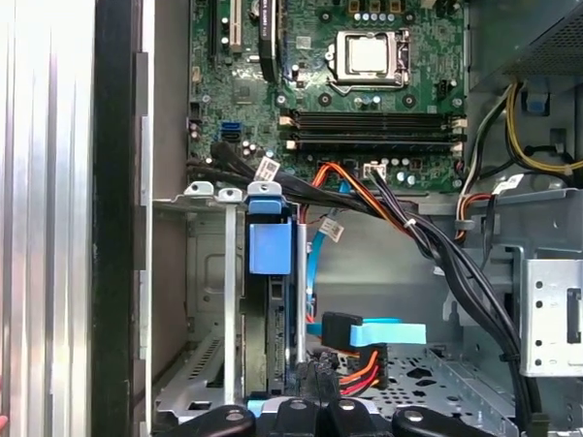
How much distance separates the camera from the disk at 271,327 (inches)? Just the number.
8.1

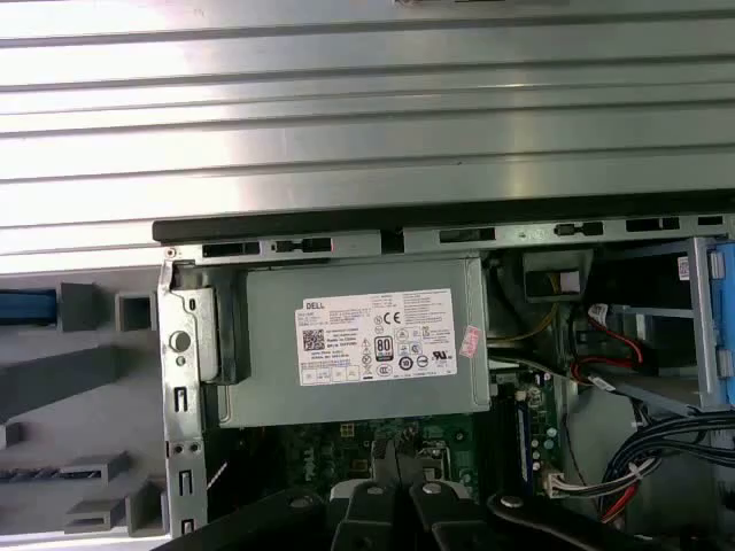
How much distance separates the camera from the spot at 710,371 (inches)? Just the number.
8.6

